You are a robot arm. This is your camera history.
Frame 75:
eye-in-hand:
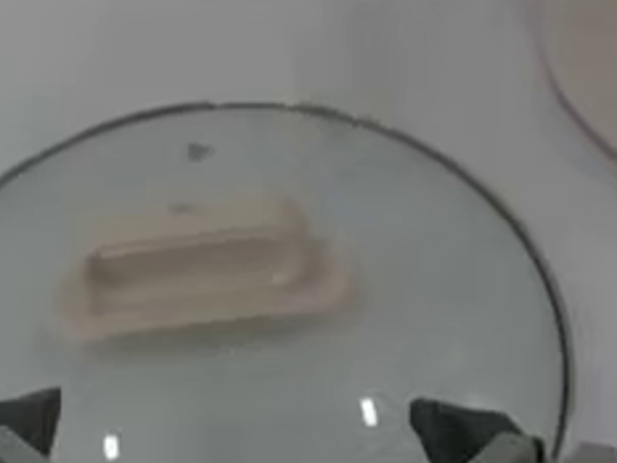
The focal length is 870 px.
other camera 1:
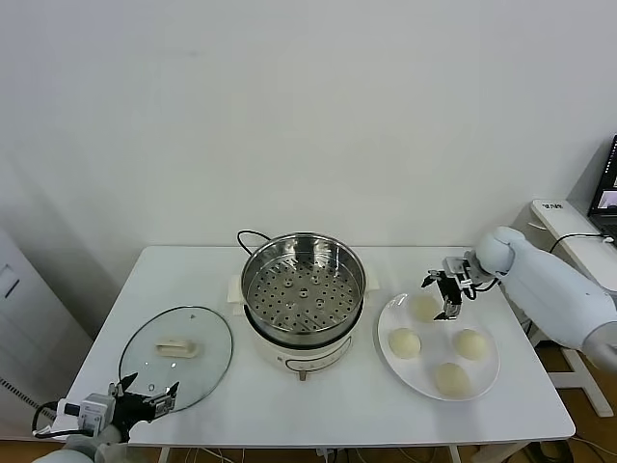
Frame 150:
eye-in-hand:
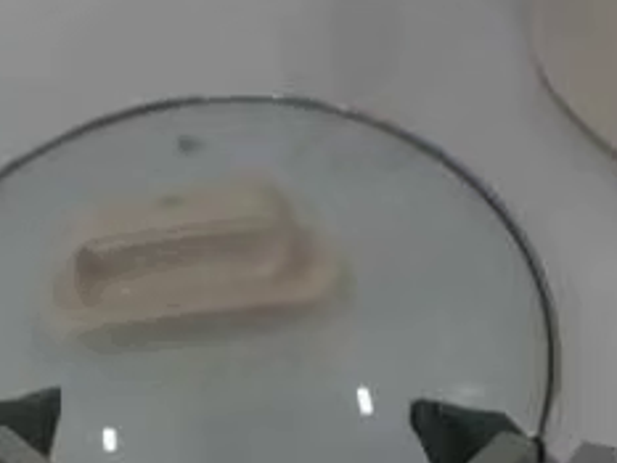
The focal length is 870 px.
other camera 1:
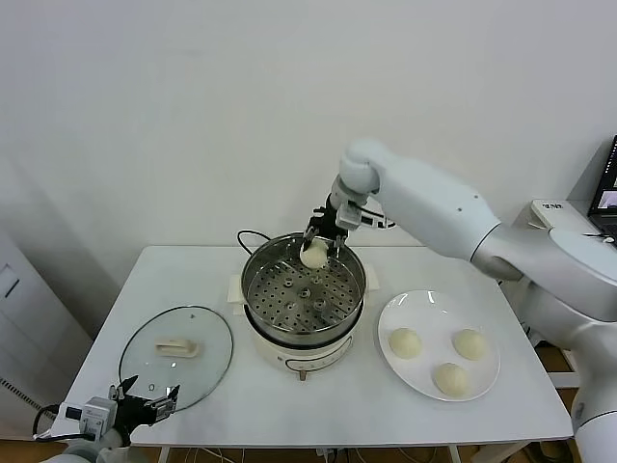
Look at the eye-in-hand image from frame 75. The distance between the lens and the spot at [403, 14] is fifty-one centimetres.
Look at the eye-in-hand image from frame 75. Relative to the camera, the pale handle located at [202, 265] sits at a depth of thirty-three centimetres.
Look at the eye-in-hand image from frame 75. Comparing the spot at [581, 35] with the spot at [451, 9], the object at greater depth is the spot at [451, 9].
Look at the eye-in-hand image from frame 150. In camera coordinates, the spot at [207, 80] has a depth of forty-seven centimetres.
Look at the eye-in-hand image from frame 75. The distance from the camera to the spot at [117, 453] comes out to thirty-two centimetres.
